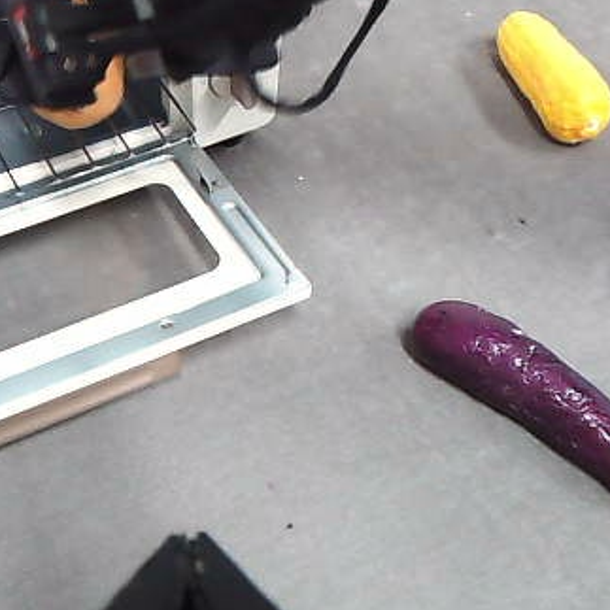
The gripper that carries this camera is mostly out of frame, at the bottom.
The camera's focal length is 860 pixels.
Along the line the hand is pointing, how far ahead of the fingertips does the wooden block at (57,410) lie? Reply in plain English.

350 mm or so.

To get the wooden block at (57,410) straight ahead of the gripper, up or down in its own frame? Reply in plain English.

It's down in the gripper's frame.

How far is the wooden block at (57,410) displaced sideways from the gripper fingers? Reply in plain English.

Probably 76 mm to the left.

